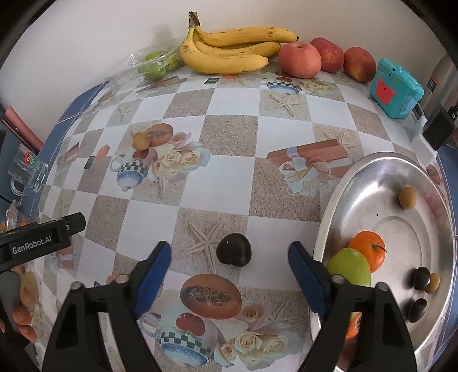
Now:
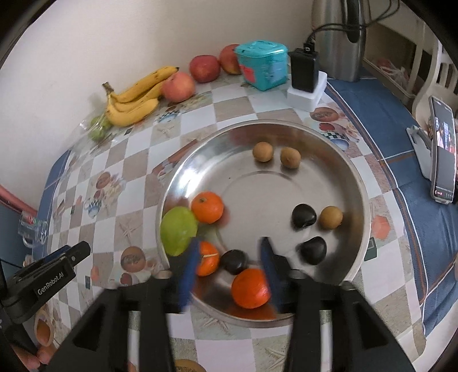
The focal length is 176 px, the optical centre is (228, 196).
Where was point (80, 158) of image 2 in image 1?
[119, 95]
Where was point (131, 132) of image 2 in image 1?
[219, 83]
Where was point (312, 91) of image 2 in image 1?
[435, 149]
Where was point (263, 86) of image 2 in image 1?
[393, 113]
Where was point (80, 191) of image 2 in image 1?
[108, 138]
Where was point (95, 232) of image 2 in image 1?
[126, 216]
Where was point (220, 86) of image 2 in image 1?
[344, 85]
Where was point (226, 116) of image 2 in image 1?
[365, 128]
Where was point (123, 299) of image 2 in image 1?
on the gripper
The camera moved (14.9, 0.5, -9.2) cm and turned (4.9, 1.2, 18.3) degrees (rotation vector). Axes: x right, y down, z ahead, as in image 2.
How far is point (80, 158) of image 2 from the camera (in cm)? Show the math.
Match in image 1: (119, 95)
Lens distortion: too large to triangulate
Depth by eye ~ 39.3 cm
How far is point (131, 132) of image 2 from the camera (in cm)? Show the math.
Match in image 1: (219, 83)
Lens distortion: too large to triangulate
Depth by eye ~ 33.8 cm
